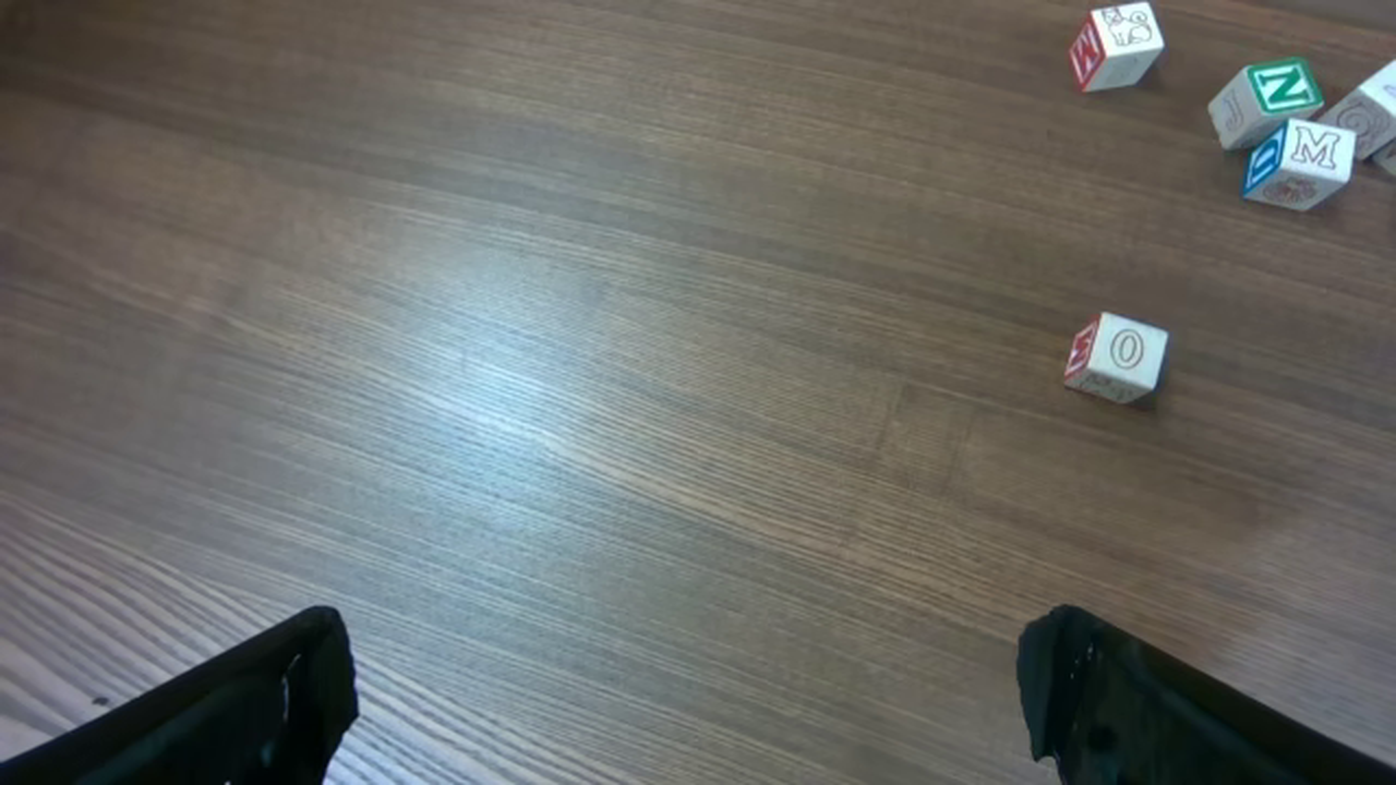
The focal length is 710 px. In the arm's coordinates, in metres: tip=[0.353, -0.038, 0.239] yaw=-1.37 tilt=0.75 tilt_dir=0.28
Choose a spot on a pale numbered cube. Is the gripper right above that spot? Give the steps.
Pale numbered cube: pixel (1301, 160)
Spot straight below the gripper: (736, 620)
Error right in the image: about 0.286 m
Error up in the image: about 0.223 m
Image right, in the arm's axes = (cos(yaw), sin(yaw)) = (cos(-1.37), sin(-1.37)) = (0.199, -0.980)
Image up, in the arm's axes = (-sin(yaw), cos(yaw)) = (0.980, 0.199)
Move = error right * image right + error up * image up = 0.286 * (0.199, -0.980) + 0.223 * (0.980, 0.199) = (0.275, -0.236) m
New position = tip + move = (0.353, -0.038) + (0.275, -0.236) = (0.628, -0.274) m
Distance to move = sqrt(0.275^2 + (-0.236)^2) = 0.362 m
Lined up (within 0.02 m)? 0.362 >= 0.02, so no
